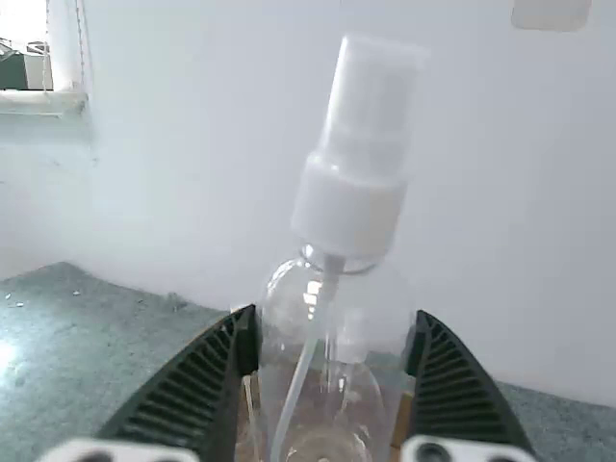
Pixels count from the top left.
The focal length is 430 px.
### How far off is pixel [250, 67] from whoever took this picture (inches)?
18.9

### Between pixel [208, 167] and pixel [511, 60], which is nearer the lens?
pixel [511, 60]

### what depth is pixel [476, 63] at
I need it in inches.
16.0

